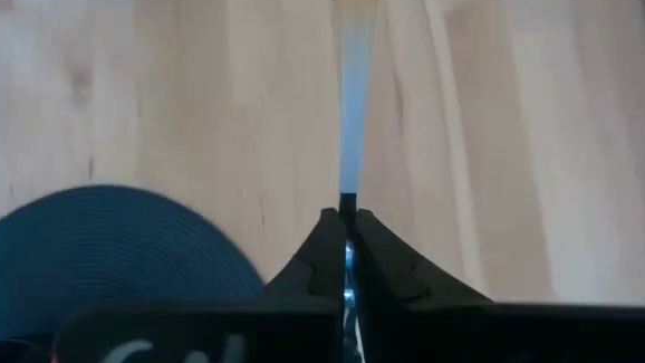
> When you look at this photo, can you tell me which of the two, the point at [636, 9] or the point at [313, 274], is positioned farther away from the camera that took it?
the point at [636, 9]
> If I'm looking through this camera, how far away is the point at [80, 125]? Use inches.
13.5 inches
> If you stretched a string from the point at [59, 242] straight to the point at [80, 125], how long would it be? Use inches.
4.5 inches
